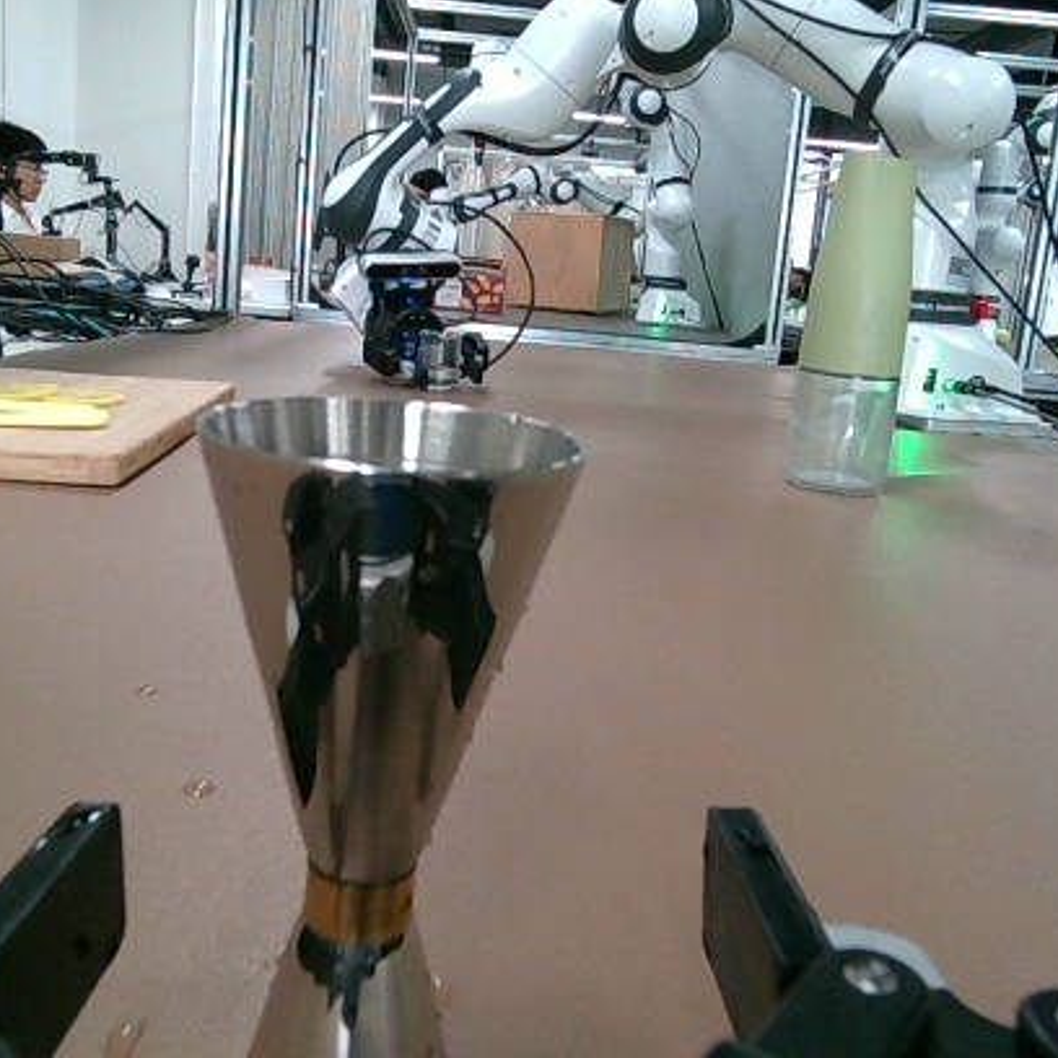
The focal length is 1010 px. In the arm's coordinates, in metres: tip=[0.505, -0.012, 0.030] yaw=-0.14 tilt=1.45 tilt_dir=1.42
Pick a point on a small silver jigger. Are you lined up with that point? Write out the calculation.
Small silver jigger: at (387, 525)
Spot straight below the gripper: (404, 1054)
Offset right in the image ≈ -0.005 m
Offset up in the image ≈ -0.044 m (measured in the arm's xy plane; from this camera angle, the point appears above the landing spot)
Image right, in the arm's axes = (cos(yaw), sin(yaw)) = (cos(-0.14), sin(-0.14)) = (0.990, -0.140)
Image up, in the arm's axes = (-sin(yaw), cos(yaw)) = (0.140, 0.990)
Move = offset right × image right + offset up × image up = -0.005 × (0.990, -0.140) + (-0.044) × (0.140, 0.990) = (-0.011, -0.043) m
Goal = tip + move = (0.505, -0.012) + (-0.011, -0.043) = (0.494, -0.055) m
Length of the move = √((-0.011)² + (-0.043)²) = 0.044 m
Lined up (within 0.02 m)? 0.044 ≥ 0.02, so no
